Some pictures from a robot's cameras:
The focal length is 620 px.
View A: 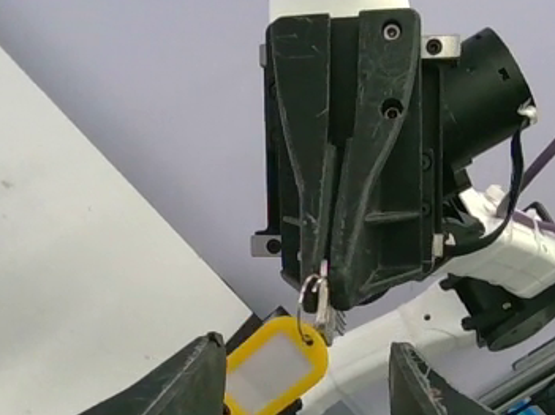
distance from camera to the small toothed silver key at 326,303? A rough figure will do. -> About 0.17 m
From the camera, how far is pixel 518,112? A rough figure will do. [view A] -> About 0.32 m
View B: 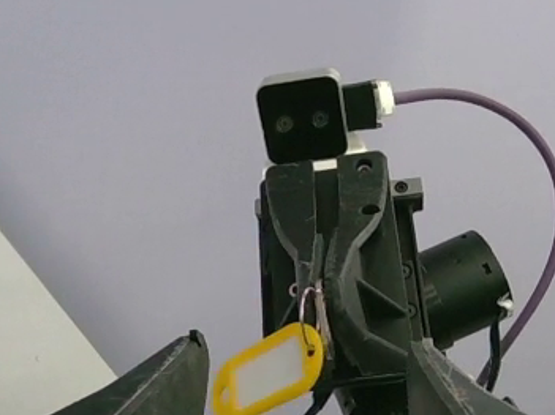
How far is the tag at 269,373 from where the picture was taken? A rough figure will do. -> About 0.17 m
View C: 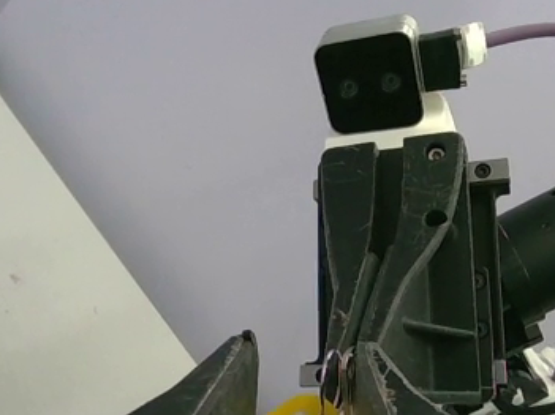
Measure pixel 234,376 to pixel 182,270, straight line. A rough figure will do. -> About 0.79 m
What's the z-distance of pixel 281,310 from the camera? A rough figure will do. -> About 0.85 m
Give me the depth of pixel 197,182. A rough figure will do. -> About 0.88 m
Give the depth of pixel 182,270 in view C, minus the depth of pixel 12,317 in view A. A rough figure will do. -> 0.27 m
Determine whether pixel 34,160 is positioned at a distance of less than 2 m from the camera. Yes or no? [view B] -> Yes
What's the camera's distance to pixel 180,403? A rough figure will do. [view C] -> About 0.10 m
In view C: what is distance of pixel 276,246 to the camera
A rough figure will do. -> About 0.84 m
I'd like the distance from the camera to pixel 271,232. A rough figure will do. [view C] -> About 0.84 m
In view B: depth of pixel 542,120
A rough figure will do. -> About 0.72 m
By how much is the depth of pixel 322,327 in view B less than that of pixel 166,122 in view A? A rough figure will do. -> 0.76 m
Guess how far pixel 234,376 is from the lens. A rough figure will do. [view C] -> About 0.11 m
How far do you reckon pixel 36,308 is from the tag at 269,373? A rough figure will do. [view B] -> About 0.72 m
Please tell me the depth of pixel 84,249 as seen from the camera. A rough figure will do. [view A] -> About 0.75 m
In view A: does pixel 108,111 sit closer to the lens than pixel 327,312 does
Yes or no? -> No
